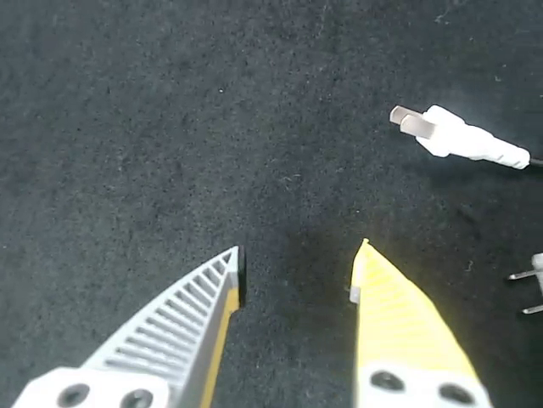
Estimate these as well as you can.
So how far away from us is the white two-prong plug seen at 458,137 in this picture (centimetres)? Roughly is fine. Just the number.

14

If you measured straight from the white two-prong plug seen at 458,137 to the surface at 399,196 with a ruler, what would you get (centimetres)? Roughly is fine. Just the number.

3

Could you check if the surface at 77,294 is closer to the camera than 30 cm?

Yes.

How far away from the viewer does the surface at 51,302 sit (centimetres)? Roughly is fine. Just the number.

16

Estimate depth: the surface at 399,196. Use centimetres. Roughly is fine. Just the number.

15

